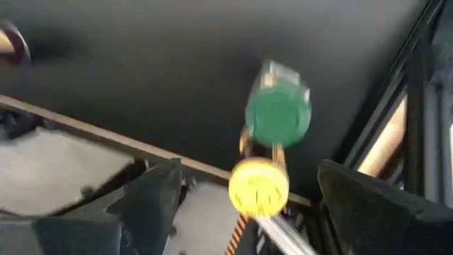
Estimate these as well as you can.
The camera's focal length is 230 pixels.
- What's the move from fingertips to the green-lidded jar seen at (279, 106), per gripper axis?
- Right: 2.5 cm, up: 1.3 cm, forward: 6.4 cm
